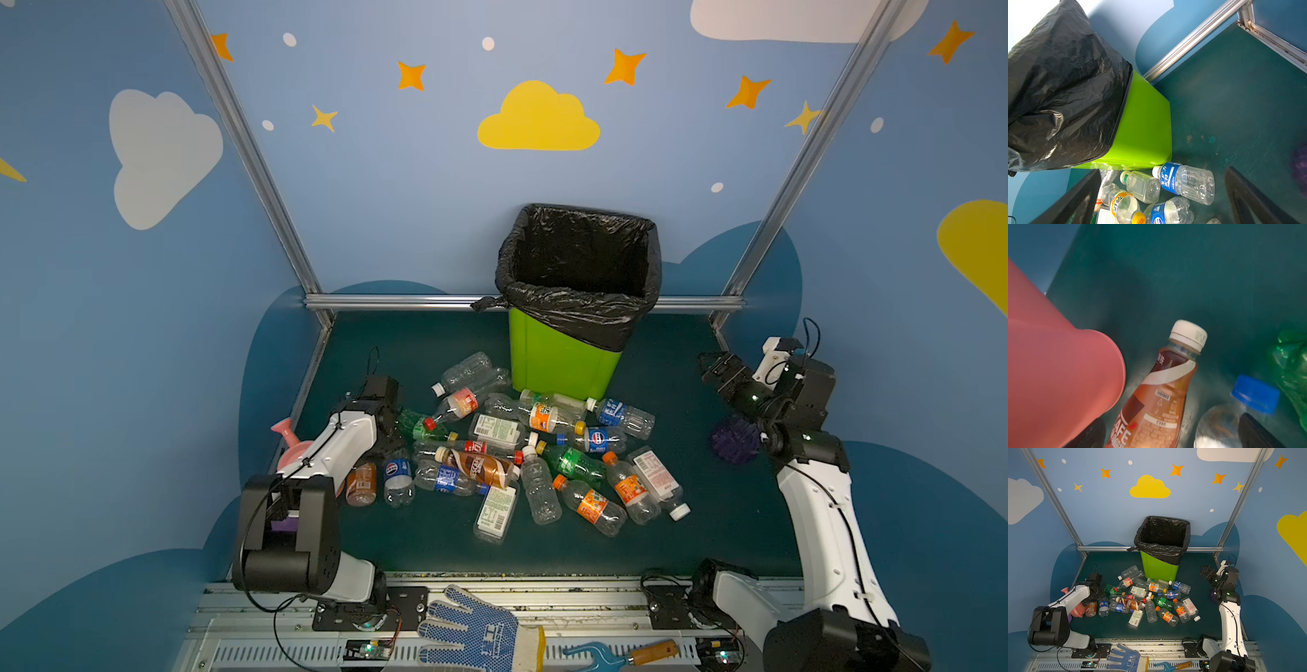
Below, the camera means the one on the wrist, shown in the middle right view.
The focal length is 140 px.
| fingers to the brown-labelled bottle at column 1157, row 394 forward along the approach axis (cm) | 1.3 |
